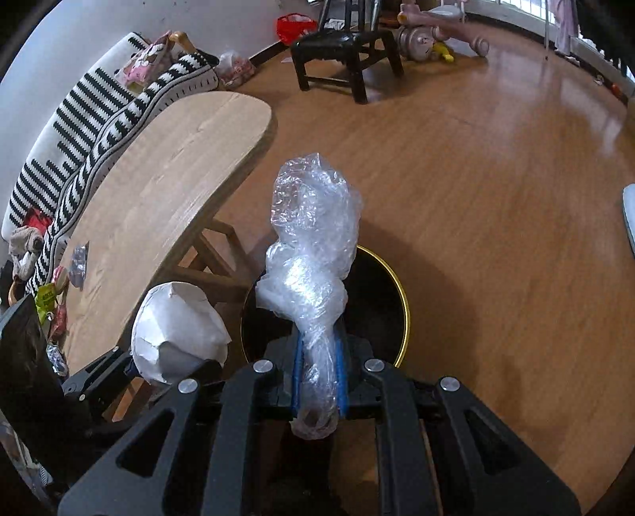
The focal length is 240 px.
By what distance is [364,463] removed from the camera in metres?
0.42

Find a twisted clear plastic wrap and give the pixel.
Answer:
(313, 237)

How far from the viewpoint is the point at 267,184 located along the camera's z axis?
81.8 centimetres

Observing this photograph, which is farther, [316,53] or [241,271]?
[316,53]

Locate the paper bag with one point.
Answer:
(178, 329)

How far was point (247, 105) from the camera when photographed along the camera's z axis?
25.4 cm

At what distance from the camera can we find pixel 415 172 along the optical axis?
655 mm

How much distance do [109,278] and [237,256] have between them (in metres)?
0.52

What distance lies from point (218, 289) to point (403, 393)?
32.3 cm

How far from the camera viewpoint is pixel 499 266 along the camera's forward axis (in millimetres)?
482

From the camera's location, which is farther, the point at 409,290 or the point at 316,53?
the point at 316,53

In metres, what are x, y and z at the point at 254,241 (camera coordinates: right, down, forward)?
(-0.199, -0.059, 0.735)

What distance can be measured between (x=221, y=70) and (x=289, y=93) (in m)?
0.66

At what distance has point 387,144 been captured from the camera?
72.6 cm

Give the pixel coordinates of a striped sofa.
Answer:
(99, 131)

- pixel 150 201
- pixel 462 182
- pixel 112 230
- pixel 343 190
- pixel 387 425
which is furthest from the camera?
pixel 462 182

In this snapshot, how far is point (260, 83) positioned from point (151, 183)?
1491 mm

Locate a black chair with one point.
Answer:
(341,47)

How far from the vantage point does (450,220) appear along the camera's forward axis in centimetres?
56.9

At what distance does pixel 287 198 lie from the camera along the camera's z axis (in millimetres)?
129

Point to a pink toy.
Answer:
[436, 33]

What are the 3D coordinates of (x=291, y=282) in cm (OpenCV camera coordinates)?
(-1.2, 0.9, 10.8)
